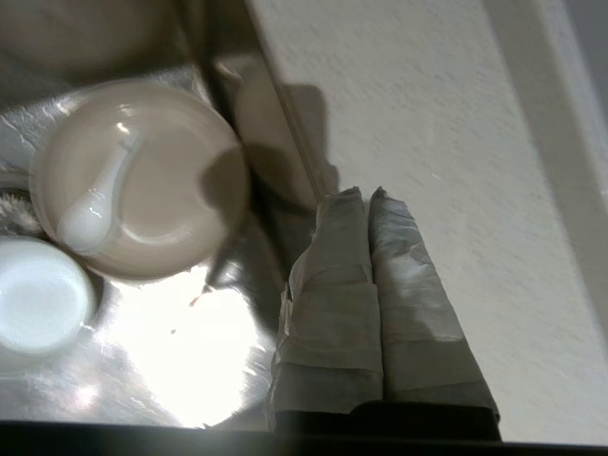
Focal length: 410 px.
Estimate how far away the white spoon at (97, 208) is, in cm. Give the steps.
Real size ~ 12.3 cm
Opposite edges: (71, 248), (139, 147)
Size in pixels = sqrt((139 - 71)**2 + (248 - 147)**2) = 122 px
Distance = focal length * real size / size in pixels = 410 * 12.3 / 122 = 41.3 cm
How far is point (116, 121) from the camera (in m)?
0.42
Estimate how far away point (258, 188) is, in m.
0.46
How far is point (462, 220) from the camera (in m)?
0.28
